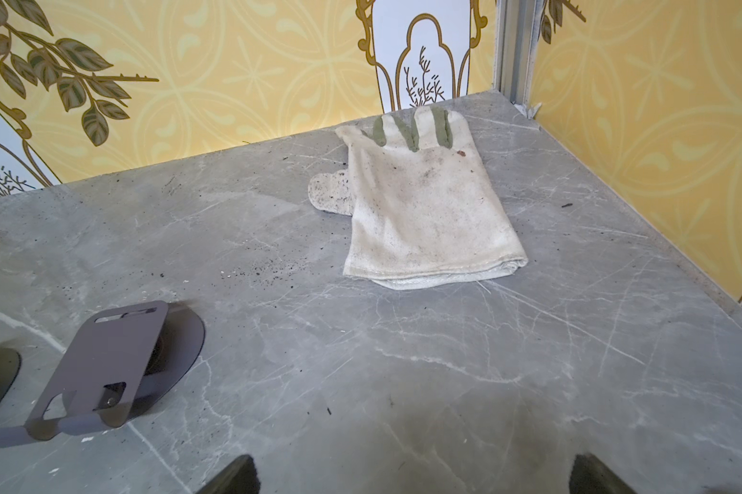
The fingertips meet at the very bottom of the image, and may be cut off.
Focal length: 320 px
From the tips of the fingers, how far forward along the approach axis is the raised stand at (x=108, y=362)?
9.8 cm
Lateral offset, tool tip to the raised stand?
left by 19.0 cm
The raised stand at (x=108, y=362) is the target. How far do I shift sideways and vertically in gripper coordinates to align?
left by 19.0 cm and down by 4.1 cm
